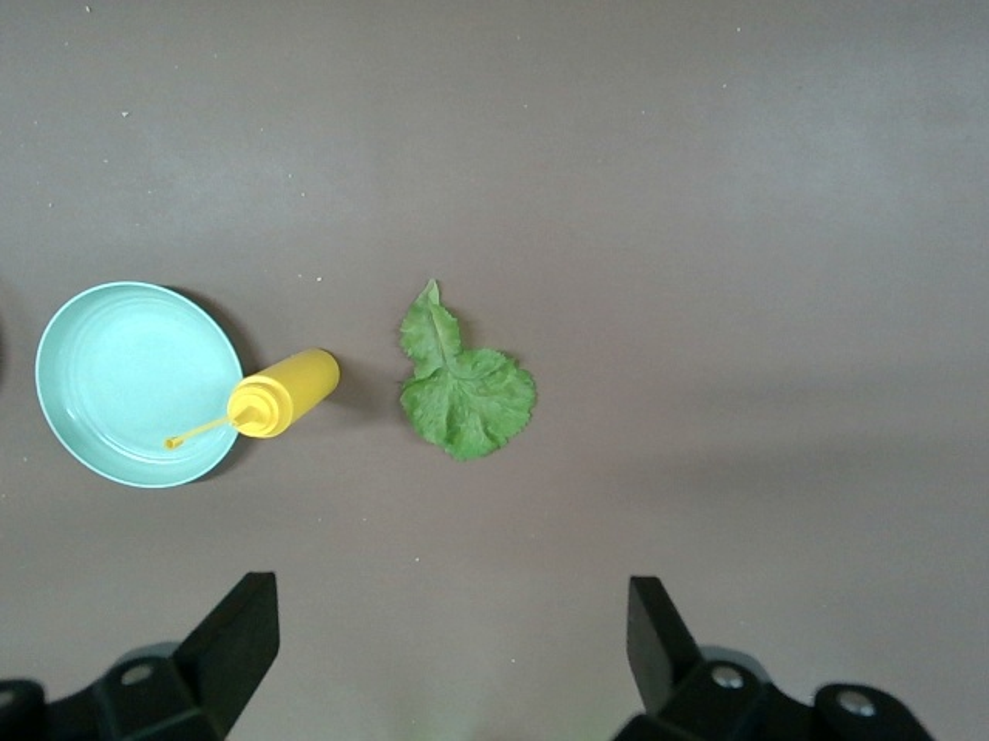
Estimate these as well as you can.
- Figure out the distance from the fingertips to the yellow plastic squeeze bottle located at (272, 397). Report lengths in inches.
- Approximately 12 inches.
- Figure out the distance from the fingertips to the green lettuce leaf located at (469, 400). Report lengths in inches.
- Approximately 16 inches.
